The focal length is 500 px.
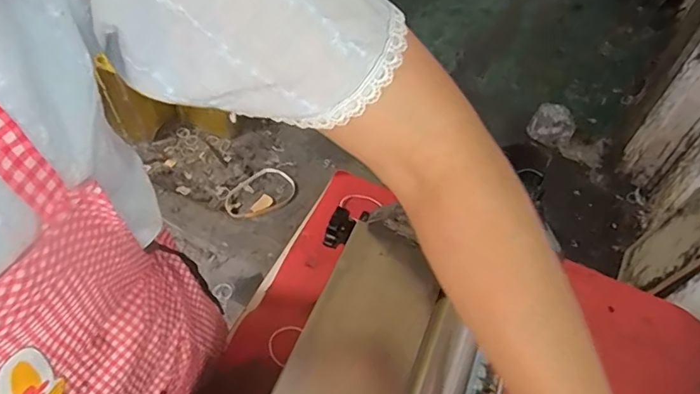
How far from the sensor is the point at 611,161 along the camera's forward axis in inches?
74.12

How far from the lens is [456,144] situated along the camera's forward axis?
27.0cm

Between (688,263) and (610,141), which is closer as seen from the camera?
(688,263)

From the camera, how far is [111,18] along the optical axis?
20.1 centimetres

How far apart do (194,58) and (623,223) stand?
5.787ft

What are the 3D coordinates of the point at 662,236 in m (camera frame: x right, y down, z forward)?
(0.938, 0.119, 1.435)

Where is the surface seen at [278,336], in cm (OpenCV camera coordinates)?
(-8.5, 17.0, 59.8)

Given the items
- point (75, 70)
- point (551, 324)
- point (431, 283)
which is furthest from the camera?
point (431, 283)

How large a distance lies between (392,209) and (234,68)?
10.84 inches

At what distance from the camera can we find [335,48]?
0.227 meters

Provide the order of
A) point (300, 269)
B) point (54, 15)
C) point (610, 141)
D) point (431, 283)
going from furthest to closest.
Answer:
point (610, 141) → point (300, 269) → point (431, 283) → point (54, 15)

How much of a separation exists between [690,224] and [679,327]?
86.3 centimetres

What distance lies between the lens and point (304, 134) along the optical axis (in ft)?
5.861

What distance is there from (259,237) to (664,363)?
113.0 centimetres

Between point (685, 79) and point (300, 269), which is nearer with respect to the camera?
point (300, 269)

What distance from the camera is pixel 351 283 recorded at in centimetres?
57.2

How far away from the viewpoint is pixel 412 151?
26.6 cm

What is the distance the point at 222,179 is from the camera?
173.3 centimetres

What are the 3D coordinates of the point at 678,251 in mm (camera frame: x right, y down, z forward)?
(919, 154, 1338)

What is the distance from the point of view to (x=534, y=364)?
24.8 cm

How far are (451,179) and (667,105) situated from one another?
5.640ft

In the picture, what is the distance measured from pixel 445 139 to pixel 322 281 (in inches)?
16.65

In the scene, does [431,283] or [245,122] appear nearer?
[431,283]
